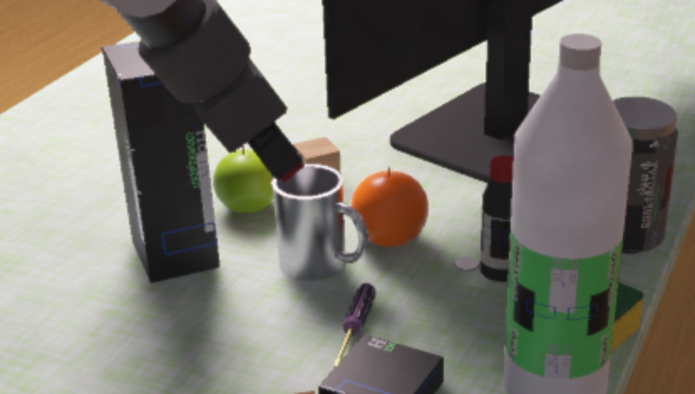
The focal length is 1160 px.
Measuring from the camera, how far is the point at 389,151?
1.35 m

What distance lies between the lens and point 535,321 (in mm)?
899

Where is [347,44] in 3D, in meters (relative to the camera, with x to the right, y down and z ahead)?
(0.001, -0.146, 1.123)

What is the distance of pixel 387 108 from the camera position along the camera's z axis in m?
1.46

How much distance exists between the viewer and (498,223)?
108.0 cm

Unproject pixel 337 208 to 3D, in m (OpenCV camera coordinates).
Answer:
(-0.009, 0.011, 1.092)

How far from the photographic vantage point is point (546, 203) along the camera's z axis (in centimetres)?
84.4

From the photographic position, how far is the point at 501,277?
1109 millimetres

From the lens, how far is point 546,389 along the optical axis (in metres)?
0.93

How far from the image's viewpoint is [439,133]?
137.1cm

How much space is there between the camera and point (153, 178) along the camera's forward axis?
1081 mm
